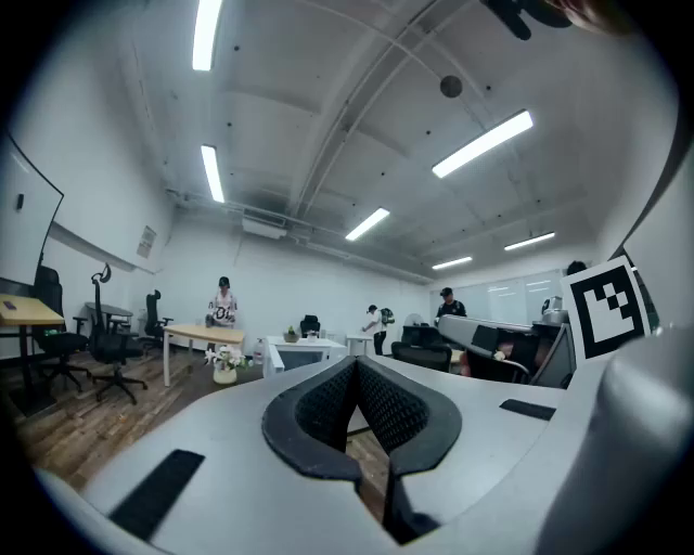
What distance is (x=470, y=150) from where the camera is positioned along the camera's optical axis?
1.20m

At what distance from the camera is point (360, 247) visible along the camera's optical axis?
4950mm

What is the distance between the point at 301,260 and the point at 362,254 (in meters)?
1.85

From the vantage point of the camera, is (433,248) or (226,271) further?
(433,248)

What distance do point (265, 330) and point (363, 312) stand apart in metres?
2.66

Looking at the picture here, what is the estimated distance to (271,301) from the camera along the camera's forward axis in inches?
140.93

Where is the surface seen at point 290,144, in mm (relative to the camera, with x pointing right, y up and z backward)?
(-901, 1993, -1976)

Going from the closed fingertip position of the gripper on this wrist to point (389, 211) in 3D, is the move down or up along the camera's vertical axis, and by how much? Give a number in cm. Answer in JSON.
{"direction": "up", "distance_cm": 109.5}

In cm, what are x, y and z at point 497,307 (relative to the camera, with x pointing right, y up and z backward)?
(445.9, -91.2, -395.0)

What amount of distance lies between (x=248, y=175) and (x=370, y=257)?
3.83 meters

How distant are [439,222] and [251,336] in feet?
17.68

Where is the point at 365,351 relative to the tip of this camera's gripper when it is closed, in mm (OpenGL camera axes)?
(404, -1905, -3958)

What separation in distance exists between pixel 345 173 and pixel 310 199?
89.4cm

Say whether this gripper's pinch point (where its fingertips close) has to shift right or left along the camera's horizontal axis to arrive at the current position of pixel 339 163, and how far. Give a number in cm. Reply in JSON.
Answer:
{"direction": "left", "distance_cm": 18.3}

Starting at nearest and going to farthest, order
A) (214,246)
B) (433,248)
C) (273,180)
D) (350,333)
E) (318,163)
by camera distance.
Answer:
(318,163) < (273,180) < (214,246) < (350,333) < (433,248)

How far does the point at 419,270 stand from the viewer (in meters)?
5.98

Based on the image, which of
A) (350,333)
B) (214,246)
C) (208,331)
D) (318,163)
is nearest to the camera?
(208,331)

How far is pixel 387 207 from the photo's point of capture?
3.55 m

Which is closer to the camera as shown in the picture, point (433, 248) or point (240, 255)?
point (240, 255)

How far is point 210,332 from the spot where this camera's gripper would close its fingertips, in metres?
2.61

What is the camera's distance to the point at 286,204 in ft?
11.20

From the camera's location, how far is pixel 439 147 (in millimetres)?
1941

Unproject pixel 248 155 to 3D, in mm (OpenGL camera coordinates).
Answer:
(-1657, 1998, -2056)

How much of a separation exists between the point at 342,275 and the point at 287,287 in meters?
1.52

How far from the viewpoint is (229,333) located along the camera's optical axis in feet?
6.64

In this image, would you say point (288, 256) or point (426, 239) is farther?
point (426, 239)

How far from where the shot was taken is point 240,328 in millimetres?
3131
